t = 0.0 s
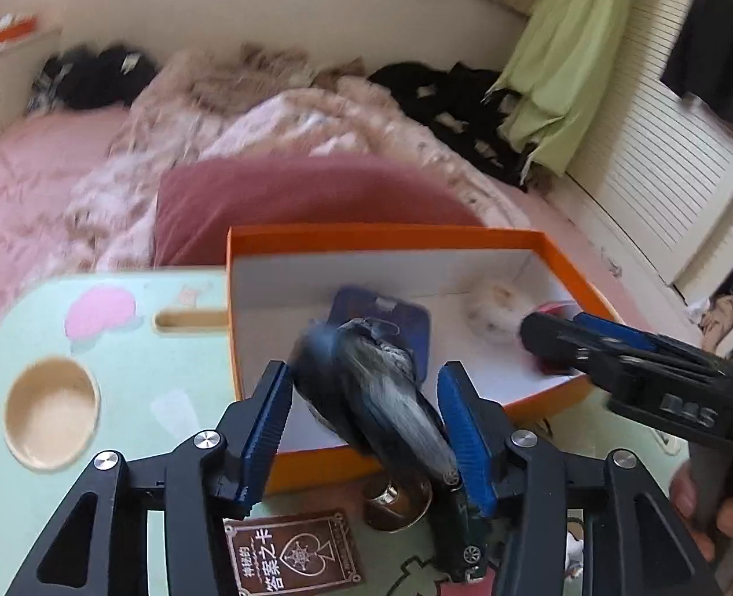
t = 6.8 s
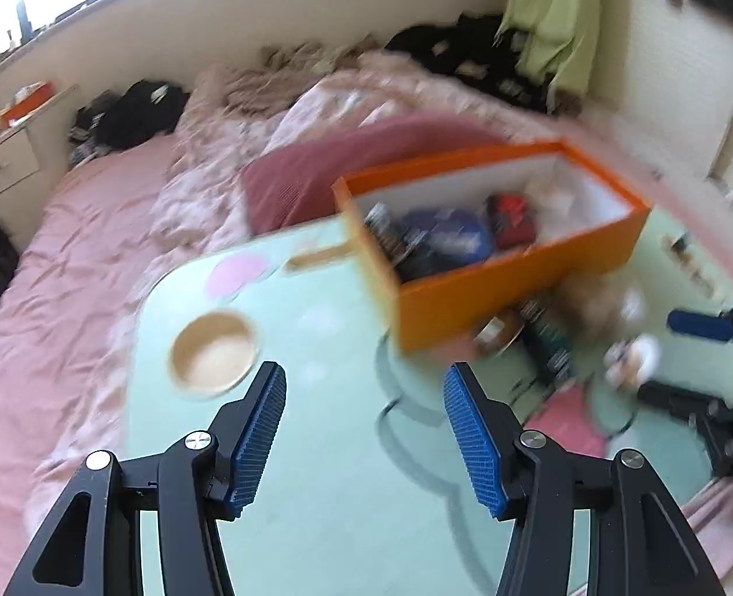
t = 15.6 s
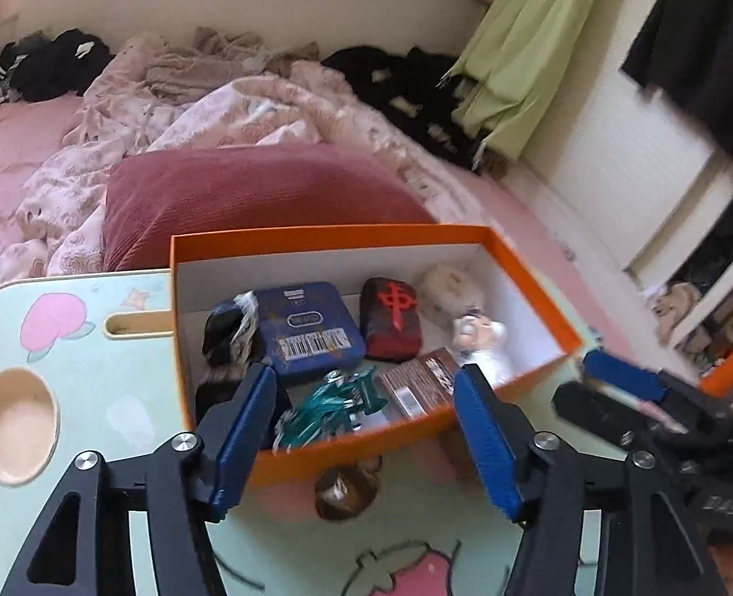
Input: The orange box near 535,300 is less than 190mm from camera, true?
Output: no
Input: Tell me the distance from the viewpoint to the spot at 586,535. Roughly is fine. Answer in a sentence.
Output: Seen from the camera, the spot at 586,535 lies at a depth of 180mm.
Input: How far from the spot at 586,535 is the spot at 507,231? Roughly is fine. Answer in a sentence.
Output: The segment joining the spot at 507,231 and the spot at 586,535 has a length of 812mm.
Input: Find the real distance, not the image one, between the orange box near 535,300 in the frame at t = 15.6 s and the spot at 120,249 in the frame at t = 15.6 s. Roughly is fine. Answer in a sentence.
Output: The vector from the orange box near 535,300 in the frame at t = 15.6 s to the spot at 120,249 in the frame at t = 15.6 s has a length of 336mm.
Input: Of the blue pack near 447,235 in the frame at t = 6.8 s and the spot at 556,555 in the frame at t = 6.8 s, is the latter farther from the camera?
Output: no
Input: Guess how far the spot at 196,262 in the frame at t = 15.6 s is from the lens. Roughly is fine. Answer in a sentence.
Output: The camera depth at the spot at 196,262 in the frame at t = 15.6 s is 191mm.
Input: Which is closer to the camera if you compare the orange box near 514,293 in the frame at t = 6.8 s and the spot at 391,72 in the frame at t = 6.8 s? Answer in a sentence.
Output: For the orange box near 514,293 in the frame at t = 6.8 s versus the spot at 391,72 in the frame at t = 6.8 s, closer to the camera is the orange box near 514,293 in the frame at t = 6.8 s.
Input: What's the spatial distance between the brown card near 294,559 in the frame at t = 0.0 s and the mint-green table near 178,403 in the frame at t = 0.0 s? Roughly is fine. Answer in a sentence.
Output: As the crow flies, the brown card near 294,559 in the frame at t = 0.0 s to the mint-green table near 178,403 in the frame at t = 0.0 s is 109mm.
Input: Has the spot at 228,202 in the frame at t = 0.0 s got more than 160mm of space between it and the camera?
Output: yes
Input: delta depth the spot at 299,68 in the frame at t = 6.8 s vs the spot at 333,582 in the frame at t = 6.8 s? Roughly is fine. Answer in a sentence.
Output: The camera's distance to the spot at 299,68 in the frame at t = 6.8 s is greater than its distance to the spot at 333,582 in the frame at t = 6.8 s by 861mm.
